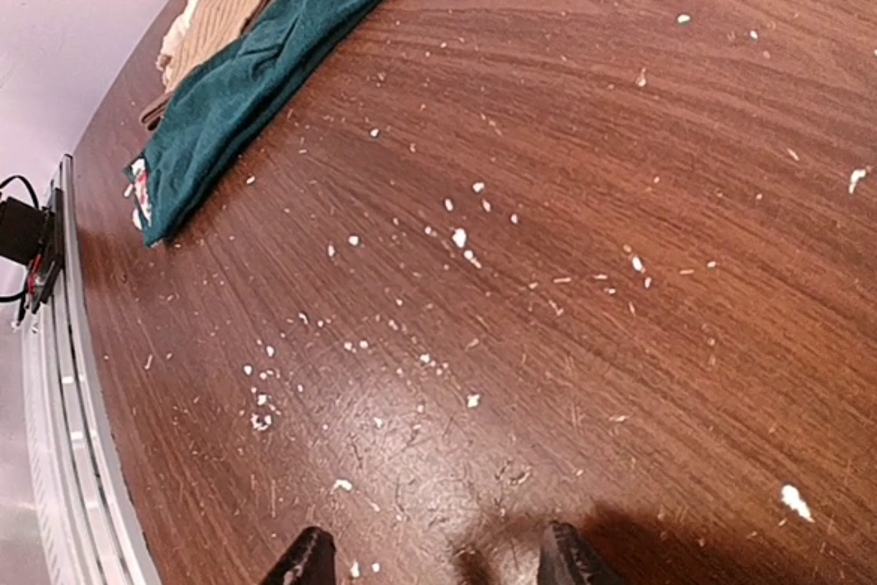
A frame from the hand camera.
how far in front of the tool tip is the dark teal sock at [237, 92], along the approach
185 millimetres
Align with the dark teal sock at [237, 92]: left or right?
Left
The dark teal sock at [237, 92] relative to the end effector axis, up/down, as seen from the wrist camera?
82 millimetres up
